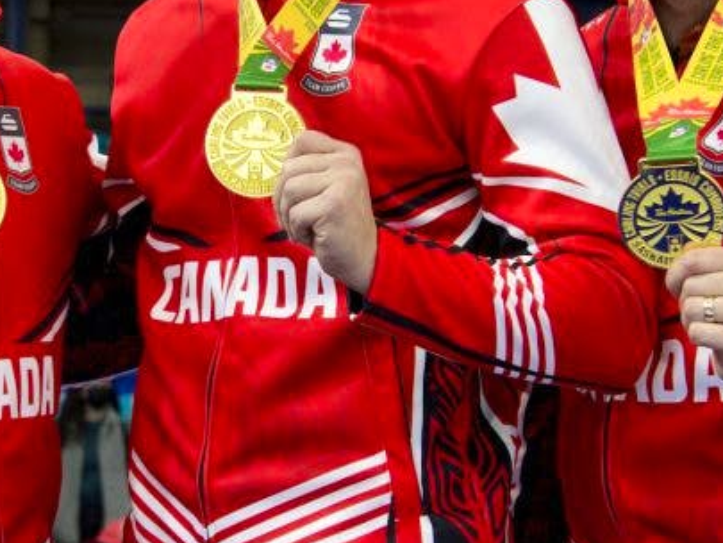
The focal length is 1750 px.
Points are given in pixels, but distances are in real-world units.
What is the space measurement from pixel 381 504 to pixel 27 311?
0.59m

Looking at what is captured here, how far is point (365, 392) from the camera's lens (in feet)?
7.46

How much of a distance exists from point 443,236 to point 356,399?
0.27 m

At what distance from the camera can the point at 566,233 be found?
2.26m

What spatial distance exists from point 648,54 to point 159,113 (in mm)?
684

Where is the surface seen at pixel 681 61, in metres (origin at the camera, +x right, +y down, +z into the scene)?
(0.45, -0.30, 2.55)

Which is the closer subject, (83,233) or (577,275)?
(577,275)

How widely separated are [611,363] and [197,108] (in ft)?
2.22

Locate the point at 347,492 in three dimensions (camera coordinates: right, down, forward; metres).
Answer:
(-0.02, 0.28, 2.26)

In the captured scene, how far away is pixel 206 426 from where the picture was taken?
7.58 ft

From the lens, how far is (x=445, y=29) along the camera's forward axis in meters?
2.37

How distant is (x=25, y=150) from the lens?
2548mm

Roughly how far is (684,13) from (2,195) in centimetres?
101

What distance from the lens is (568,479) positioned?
2.53 m

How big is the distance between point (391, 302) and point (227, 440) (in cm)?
32

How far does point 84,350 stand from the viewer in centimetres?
271

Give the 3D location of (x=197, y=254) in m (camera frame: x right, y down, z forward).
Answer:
(-0.22, -0.02, 2.38)

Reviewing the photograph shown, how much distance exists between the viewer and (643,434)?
2.43m

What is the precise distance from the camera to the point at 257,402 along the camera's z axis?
2288 millimetres
